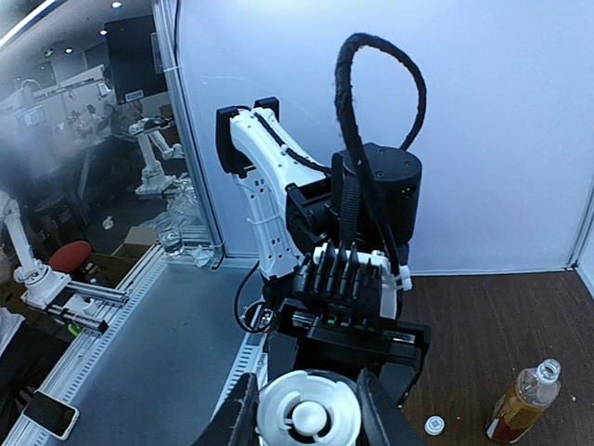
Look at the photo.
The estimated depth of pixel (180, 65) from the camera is 61.1cm.
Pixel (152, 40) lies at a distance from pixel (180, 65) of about 17.4cm.
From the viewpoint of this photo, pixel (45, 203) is 218.5cm away.
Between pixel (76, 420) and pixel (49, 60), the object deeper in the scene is pixel (49, 60).
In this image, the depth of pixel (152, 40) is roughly 66.2cm.
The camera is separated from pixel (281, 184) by 32.4cm.
